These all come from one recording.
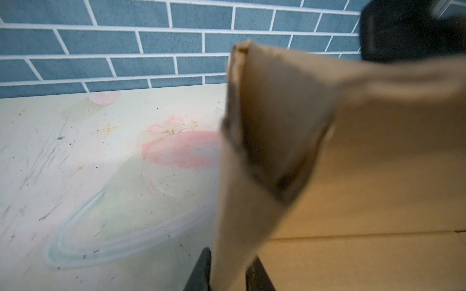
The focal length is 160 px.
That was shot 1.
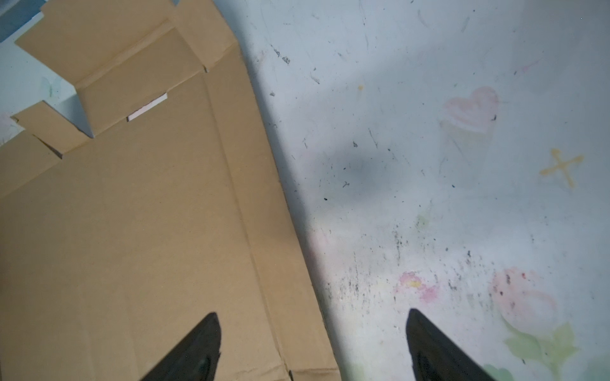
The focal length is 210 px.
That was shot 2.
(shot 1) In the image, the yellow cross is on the left.
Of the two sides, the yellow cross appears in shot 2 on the right.
